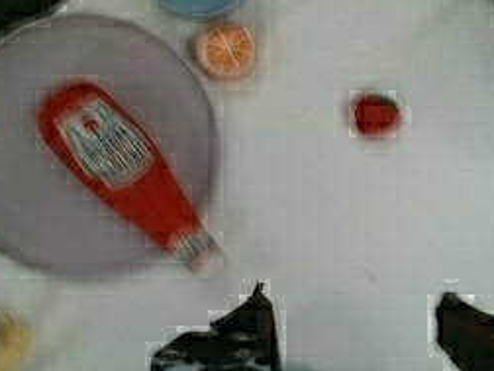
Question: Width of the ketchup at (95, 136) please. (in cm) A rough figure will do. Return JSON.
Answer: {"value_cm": 7}

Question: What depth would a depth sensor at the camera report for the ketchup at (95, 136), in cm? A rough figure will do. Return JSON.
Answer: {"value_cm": 53}

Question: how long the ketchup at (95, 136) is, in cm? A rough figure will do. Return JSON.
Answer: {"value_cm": 20}

